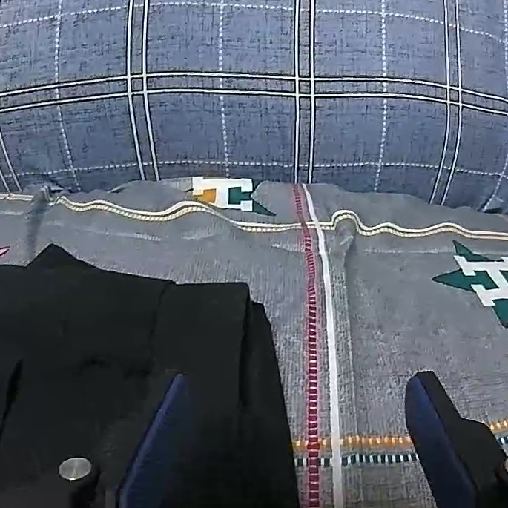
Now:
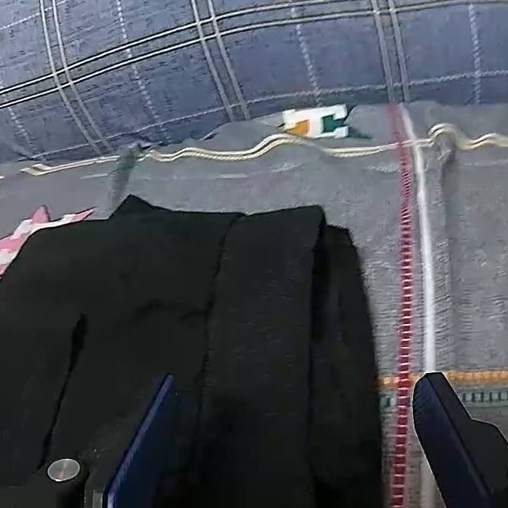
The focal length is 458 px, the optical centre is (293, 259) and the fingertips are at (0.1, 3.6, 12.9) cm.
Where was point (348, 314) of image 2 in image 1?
[266, 381]
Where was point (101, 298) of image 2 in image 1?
[39, 346]
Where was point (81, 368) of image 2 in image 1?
[19, 414]
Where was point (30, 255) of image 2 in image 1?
out of view
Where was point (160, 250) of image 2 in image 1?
[98, 308]
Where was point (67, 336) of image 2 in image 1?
[5, 380]
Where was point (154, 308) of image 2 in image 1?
[97, 363]
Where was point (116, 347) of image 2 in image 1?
[56, 397]
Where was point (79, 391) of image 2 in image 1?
[18, 437]
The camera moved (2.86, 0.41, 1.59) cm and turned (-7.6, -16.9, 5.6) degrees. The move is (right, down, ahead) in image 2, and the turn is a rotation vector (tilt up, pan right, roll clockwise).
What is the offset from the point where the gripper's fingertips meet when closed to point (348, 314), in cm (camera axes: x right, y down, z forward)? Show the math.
Match in image 1: (266, 381)
Lens distortion: small
Without the rotation = (266, 381) rotated by (7.6, 16.9, -5.6) degrees = (411, 315)
Parallax in x = 411 - 348 = 63 px
Pixels from centre = 411 - 293 = 118 px
Depth = (focal length · move right - pixels from centre · move ahead) / parallax = (458 · 2.86 - 118 · 1.59) / 63 = (1309.88 - 187.62) / 63 = 1122.26 / 63 = 17.8 cm
Right of the camera = (x - centre x) · depth / focal length = (348 - 293) · 17.8 / 458 = 2.1 cm
Down from the camera = (y - centre y) · depth / focal length = (314 - 259) · 17.8 / 458 = 2.1 cm
Offset = (right, down, depth) - fingertips = (2.1, 2.1, 17.8) - (0.1, 3.6, 12.9) = (2.0, -1.5, 4.9) cm
Between the fingers? no
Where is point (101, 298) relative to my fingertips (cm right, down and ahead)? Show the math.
Match in image 1: (39, 346)
Lens distortion: too large to triangulate
Depth ≈ 16.9 cm
Right of the camera ≈ -7.6 cm
Down from the camera ≈ 1.6 cm
Offset = (right, down, depth) - fingertips = (-7.6, 1.6, 16.9) - (0.1, 3.6, 12.9) = (-7.7, -2.0, 4.0) cm
Between the fingers? no
